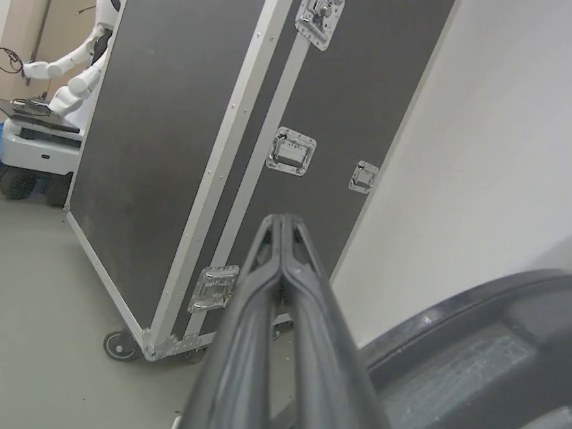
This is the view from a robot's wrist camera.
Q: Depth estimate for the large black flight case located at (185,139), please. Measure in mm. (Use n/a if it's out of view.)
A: 747
